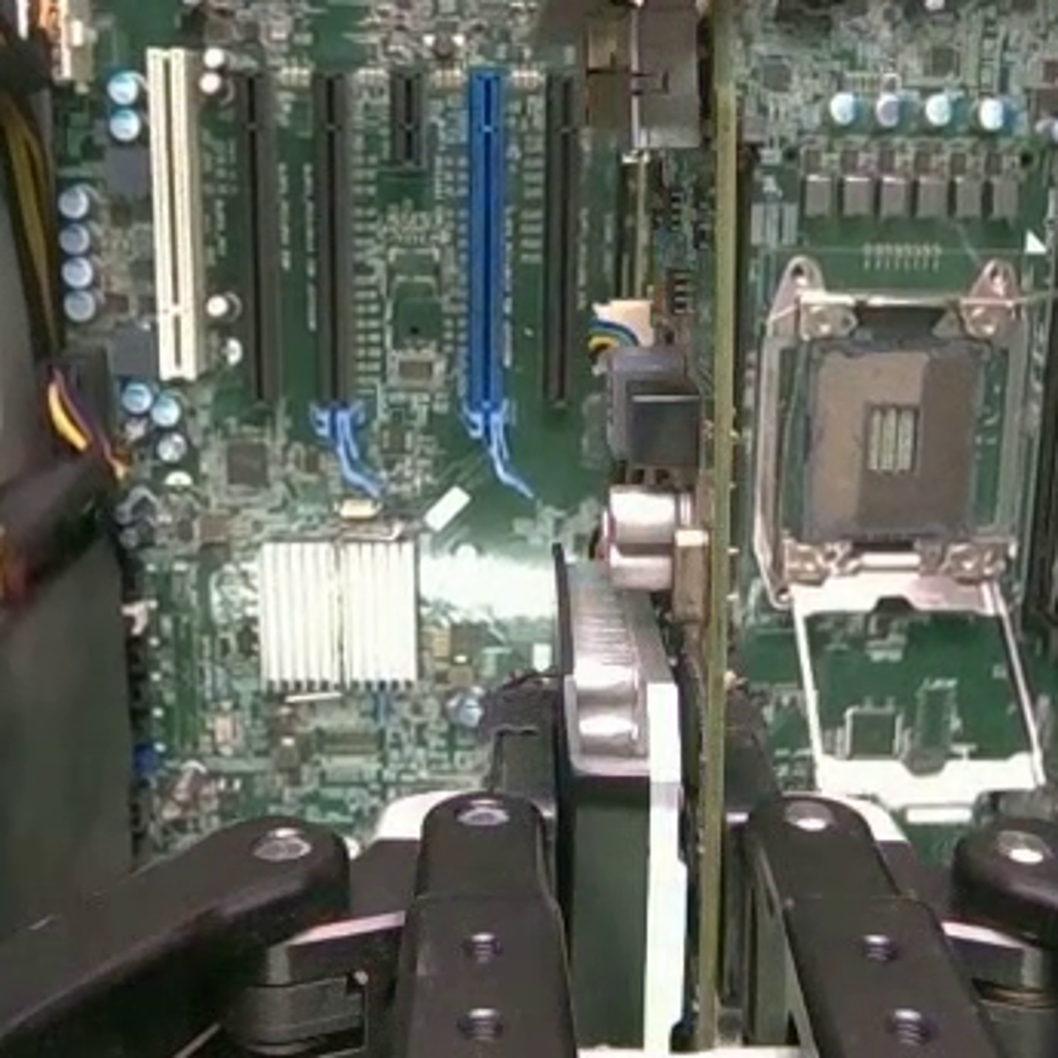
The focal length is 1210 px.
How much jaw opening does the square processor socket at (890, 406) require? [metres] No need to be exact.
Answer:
0.05m
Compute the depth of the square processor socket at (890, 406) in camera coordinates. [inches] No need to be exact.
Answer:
13in
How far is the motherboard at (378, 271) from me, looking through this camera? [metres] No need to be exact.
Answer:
0.33m
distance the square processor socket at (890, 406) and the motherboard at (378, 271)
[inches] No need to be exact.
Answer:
6in
